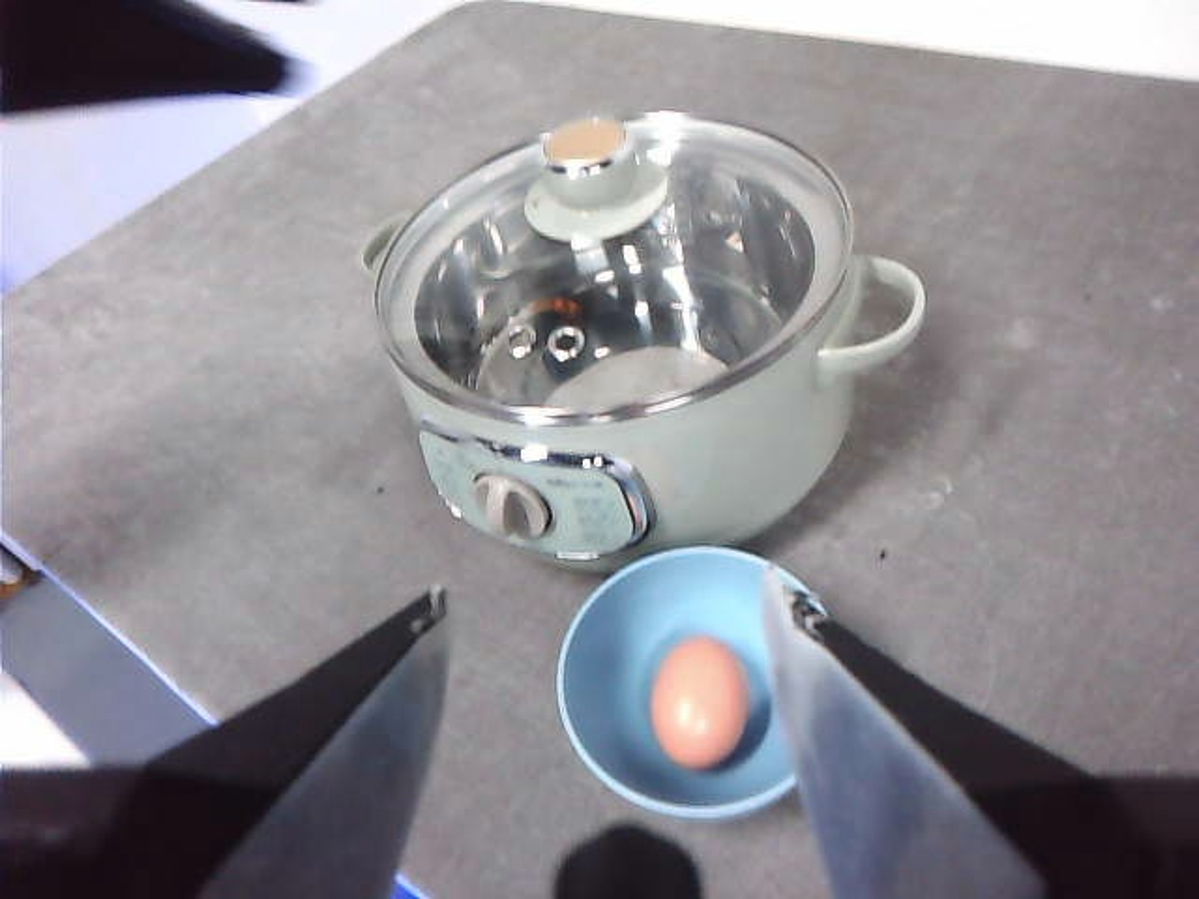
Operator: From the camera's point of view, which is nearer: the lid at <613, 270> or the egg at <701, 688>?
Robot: the egg
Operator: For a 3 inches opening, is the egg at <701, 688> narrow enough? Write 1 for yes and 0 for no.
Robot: 1
